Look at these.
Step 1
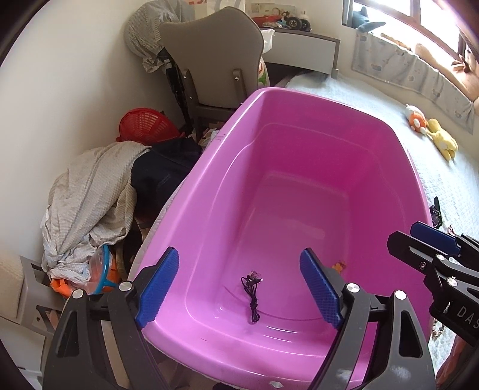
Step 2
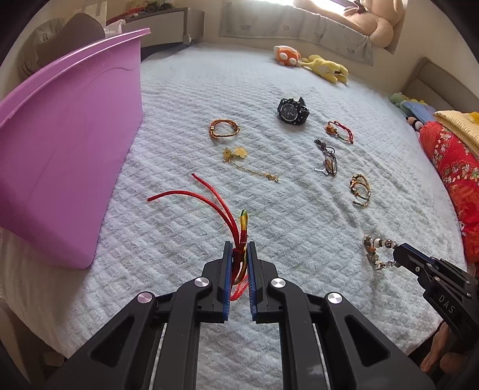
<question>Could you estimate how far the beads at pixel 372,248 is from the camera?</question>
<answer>Approximately 19.6 cm.</answer>
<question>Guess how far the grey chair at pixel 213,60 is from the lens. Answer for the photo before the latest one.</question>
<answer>Looks like 57.2 cm.</answer>
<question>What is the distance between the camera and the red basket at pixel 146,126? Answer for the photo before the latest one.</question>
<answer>About 73.9 cm from the camera.</answer>
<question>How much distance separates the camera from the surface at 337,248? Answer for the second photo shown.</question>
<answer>Roughly 19.8 cm from the viewpoint.</answer>
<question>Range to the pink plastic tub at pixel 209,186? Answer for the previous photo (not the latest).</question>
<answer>About 17.3 cm.</answer>
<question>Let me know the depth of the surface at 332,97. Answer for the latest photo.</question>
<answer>The depth is 50.5 cm.</answer>
